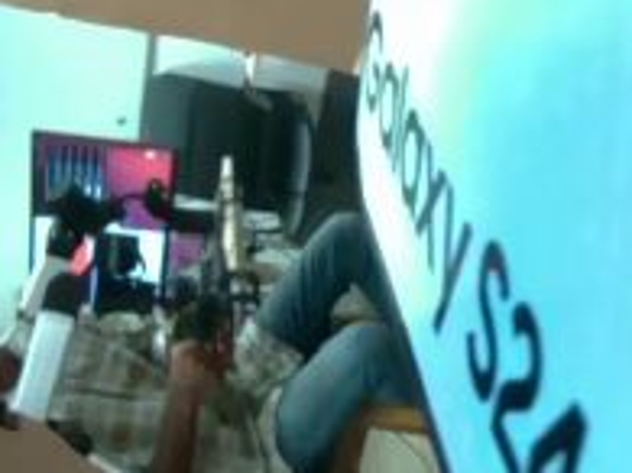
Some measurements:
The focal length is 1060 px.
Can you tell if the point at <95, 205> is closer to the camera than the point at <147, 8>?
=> No.
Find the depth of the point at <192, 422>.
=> Maybe 1.90 m.
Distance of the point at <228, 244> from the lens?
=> It's 2.82 m away.
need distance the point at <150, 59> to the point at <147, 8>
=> The distance is about 3.08 m.
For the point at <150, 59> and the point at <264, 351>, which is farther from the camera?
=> That would be the point at <150, 59>.
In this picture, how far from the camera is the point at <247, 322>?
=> I'd estimate 2.23 m.
